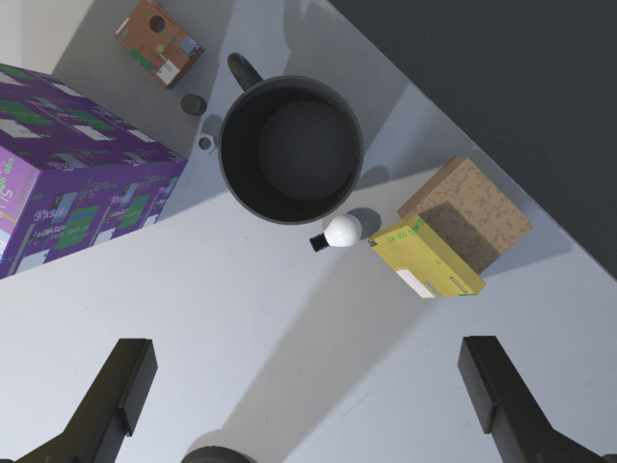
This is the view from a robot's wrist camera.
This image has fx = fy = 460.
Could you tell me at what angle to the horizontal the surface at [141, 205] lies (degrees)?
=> 90
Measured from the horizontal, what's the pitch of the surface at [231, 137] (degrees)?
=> 88
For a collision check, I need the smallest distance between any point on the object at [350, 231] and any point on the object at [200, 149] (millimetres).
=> 112
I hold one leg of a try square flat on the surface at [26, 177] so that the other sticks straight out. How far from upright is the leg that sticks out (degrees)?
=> 0
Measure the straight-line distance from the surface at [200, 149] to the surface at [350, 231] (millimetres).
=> 146
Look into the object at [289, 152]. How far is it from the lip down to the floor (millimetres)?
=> 94
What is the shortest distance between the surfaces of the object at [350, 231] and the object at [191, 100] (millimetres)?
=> 140
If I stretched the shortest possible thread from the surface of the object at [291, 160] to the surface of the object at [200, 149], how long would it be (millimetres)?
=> 35
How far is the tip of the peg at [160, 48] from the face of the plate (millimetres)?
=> 7
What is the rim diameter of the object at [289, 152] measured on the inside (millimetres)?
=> 90
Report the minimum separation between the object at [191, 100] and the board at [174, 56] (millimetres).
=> 17
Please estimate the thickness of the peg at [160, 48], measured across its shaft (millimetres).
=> 6
